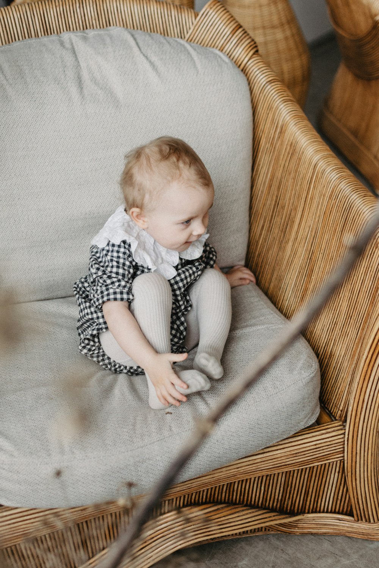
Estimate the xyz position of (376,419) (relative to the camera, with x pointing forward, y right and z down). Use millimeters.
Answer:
(1031, 367, 265)

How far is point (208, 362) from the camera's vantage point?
947 millimetres

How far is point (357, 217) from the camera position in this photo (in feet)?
3.31

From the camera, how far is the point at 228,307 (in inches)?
43.1

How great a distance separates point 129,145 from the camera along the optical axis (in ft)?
3.84

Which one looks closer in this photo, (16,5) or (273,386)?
(273,386)

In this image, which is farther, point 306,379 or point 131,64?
point 131,64

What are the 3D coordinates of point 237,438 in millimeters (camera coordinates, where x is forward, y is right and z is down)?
(946, 85, 278)

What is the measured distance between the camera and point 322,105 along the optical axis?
260 cm

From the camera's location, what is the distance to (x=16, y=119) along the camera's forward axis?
1115 millimetres

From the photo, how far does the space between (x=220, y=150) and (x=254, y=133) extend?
140 mm

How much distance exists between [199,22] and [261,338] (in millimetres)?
803

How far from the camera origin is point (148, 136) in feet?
3.87

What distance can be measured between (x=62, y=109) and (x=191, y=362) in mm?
609

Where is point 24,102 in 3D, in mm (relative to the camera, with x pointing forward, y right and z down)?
(1122, -351, -388)

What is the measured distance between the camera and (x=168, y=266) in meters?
1.11

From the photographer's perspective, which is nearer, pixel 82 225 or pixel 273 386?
pixel 273 386

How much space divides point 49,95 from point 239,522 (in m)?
0.98

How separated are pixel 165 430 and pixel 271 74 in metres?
0.87

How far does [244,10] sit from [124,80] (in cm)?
95

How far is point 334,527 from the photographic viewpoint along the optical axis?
3.80 feet
